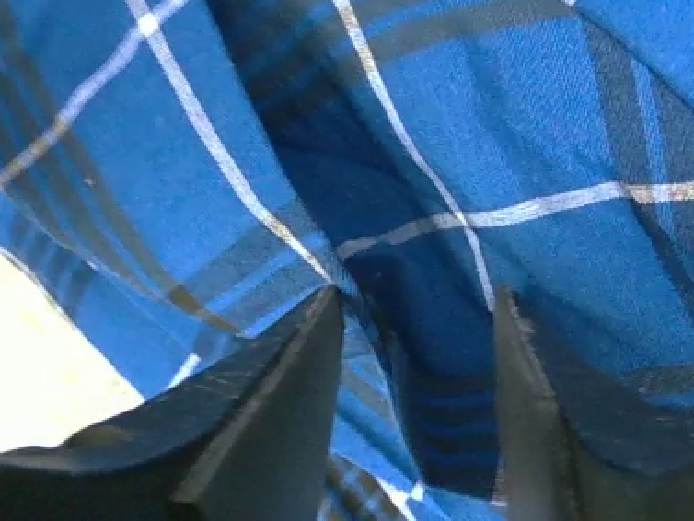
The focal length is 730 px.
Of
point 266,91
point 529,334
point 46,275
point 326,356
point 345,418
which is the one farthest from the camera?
point 46,275

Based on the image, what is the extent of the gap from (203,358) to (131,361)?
0.113 feet

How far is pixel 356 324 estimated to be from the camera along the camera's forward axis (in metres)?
0.163

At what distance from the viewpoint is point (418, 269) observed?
163 mm

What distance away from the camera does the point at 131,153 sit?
0.159 meters

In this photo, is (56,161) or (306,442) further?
(56,161)

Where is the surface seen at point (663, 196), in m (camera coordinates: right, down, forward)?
(0.061, -0.012, 0.134)

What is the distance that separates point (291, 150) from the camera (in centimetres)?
16.5

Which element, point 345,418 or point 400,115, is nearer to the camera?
point 400,115

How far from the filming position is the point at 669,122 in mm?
130

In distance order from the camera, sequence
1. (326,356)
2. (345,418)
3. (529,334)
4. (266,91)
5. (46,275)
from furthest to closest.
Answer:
1. (46,275)
2. (345,418)
3. (266,91)
4. (326,356)
5. (529,334)

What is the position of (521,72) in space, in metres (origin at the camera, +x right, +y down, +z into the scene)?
(0.034, -0.036, 0.135)

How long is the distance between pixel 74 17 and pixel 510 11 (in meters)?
0.092

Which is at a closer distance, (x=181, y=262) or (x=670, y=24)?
(x=670, y=24)

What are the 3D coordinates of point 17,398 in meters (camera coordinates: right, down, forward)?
(-0.143, 0.060, 0.340)

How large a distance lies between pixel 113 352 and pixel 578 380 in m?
0.196

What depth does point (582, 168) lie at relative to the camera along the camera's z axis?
13.7 centimetres

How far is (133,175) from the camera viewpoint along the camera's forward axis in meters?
0.161

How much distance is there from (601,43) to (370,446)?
12.1 cm

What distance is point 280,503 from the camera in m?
0.098

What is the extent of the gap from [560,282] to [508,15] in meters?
0.053

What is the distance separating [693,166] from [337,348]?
7.7 cm

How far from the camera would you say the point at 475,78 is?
136mm
